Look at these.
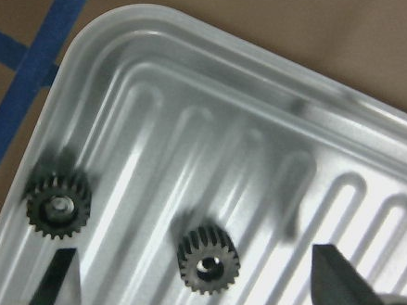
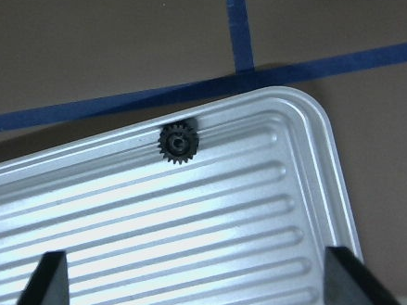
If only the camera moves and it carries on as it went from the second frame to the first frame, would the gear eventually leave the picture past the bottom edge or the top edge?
the bottom edge
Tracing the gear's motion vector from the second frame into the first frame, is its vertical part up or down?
down
